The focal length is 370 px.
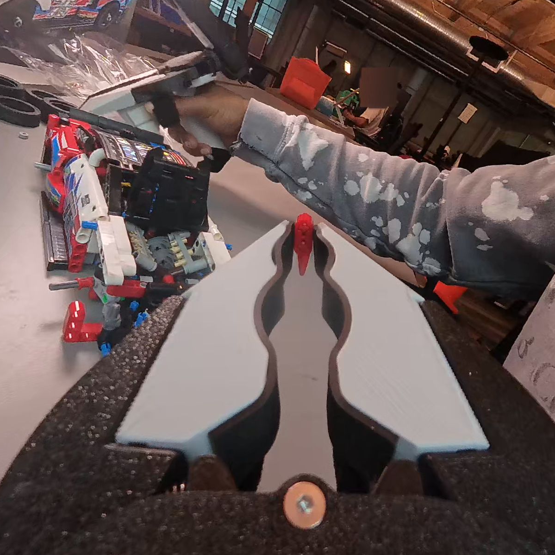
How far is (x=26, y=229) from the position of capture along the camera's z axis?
0.281 metres

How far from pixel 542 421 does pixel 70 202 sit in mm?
302

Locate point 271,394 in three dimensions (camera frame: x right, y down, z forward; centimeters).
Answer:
(-0.1, 2.3, 7.4)

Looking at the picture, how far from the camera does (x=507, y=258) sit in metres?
0.392

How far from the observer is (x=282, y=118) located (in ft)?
1.448

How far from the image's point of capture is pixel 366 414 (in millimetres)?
68

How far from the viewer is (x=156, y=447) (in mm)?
66

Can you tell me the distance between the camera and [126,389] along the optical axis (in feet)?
0.248

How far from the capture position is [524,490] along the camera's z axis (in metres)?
0.056

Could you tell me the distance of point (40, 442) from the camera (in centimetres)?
6.8

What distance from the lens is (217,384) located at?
7.5cm

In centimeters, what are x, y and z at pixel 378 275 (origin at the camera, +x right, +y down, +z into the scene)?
(2.9, -0.1, 10.3)

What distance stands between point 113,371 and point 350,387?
48 mm

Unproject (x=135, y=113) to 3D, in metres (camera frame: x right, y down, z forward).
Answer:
(-0.150, -0.178, 0.410)
